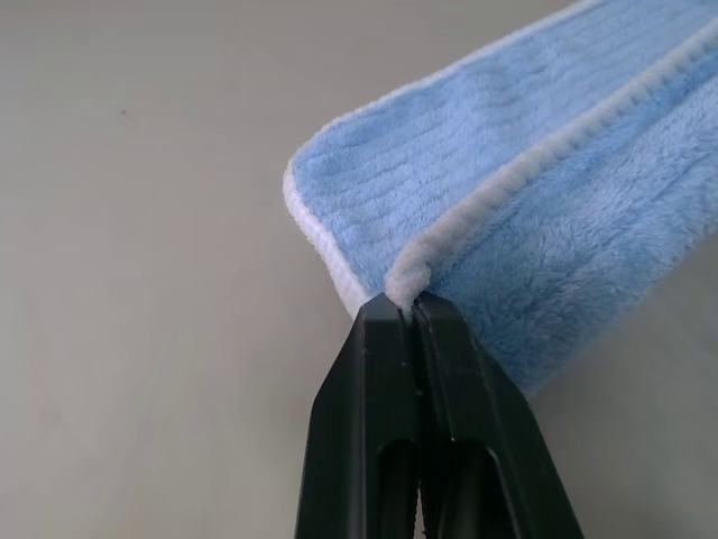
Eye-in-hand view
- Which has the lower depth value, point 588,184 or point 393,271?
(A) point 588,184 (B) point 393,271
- B
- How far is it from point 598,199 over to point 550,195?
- 0.012 m
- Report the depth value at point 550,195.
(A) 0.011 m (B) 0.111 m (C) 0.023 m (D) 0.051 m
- B
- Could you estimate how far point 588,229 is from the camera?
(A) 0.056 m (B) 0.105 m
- B
